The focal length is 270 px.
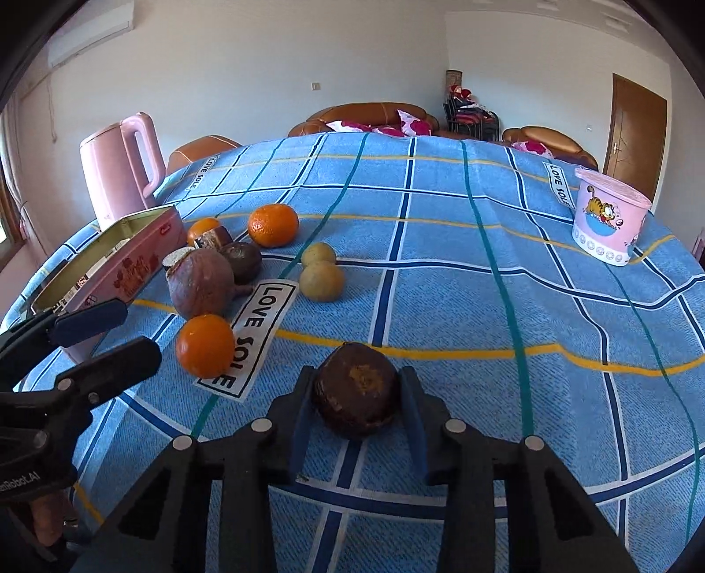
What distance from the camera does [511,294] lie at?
0.15 meters

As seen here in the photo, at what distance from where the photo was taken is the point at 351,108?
2260 millimetres

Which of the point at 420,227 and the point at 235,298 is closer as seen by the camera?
the point at 235,298

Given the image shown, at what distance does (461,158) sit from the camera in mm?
325

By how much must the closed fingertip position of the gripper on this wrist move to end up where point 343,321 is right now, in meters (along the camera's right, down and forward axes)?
(-0.009, -0.026, 0.032)

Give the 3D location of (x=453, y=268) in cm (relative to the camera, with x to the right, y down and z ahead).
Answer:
(7.1, -2.6, 18.7)

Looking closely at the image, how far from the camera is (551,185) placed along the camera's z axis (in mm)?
291

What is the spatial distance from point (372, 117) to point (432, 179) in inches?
106.97

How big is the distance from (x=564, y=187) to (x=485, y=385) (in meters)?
0.37

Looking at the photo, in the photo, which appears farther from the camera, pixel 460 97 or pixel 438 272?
pixel 460 97

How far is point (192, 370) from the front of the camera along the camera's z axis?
4.74 inches

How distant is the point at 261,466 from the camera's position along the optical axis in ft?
0.20

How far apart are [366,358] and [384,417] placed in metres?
0.03

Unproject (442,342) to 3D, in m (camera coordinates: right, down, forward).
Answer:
(0.047, 0.021, 0.141)

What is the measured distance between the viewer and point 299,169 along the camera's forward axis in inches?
14.29

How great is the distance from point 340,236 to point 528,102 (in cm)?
419.2

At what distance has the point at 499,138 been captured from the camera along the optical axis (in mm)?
2960

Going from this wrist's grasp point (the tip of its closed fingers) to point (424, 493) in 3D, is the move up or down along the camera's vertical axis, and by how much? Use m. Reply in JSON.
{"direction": "down", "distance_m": 0.037}

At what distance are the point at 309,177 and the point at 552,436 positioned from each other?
38.2 centimetres

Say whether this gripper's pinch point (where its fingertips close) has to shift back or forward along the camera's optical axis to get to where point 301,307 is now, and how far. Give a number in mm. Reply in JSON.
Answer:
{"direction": "forward", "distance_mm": 43}

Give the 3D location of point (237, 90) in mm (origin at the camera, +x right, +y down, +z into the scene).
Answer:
(-1038, -1869, 1646)

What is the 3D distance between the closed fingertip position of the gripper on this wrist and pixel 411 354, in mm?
31

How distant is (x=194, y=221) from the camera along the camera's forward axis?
31.2 cm

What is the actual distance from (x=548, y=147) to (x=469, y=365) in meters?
3.71

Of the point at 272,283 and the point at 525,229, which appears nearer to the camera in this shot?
the point at 272,283

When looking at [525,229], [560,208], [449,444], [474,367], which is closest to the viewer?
[449,444]

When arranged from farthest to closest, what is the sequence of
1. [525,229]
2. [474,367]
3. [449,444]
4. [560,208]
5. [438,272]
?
[560,208] → [525,229] → [438,272] → [474,367] → [449,444]
